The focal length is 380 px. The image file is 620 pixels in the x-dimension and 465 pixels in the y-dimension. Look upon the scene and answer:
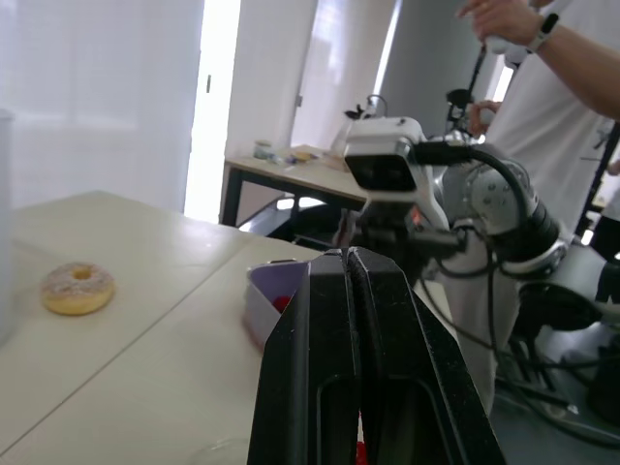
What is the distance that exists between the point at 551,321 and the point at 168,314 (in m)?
0.419

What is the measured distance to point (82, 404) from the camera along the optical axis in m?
0.324

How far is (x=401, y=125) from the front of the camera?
243 mm

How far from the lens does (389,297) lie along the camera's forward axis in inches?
2.70

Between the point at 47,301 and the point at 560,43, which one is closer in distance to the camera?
the point at 47,301

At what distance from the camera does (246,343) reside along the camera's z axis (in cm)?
44.7

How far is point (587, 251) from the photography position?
0.343 m

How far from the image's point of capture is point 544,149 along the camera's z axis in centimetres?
89.3

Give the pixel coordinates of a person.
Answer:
[542, 67]

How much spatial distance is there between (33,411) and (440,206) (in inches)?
14.33

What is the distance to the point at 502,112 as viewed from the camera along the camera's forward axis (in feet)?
3.054

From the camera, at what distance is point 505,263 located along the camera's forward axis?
0.353m

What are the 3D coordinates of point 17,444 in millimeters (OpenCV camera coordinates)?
(-218, 157, 281)

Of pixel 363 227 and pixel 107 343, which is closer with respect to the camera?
pixel 363 227

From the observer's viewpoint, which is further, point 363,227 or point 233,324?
point 233,324

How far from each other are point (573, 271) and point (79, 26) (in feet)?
3.341

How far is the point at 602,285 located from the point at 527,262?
70 mm

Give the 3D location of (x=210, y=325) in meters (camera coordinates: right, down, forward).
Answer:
(-0.123, 0.114, 0.467)
